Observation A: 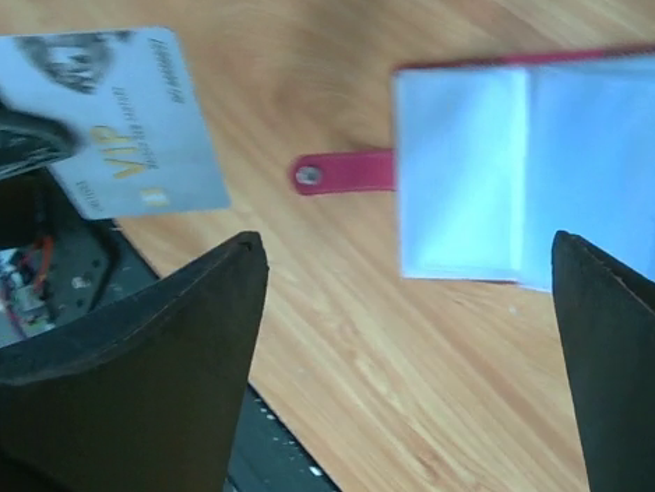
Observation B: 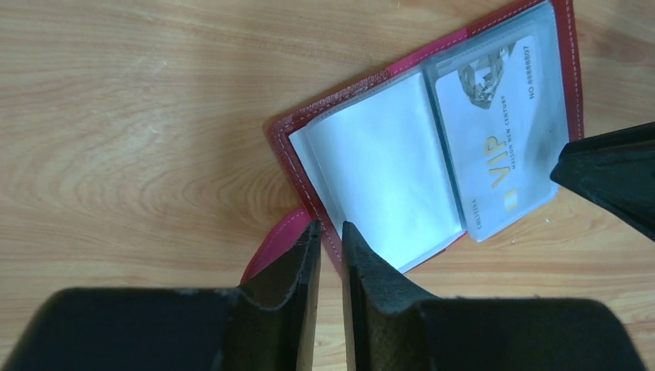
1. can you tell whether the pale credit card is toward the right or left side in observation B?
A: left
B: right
B
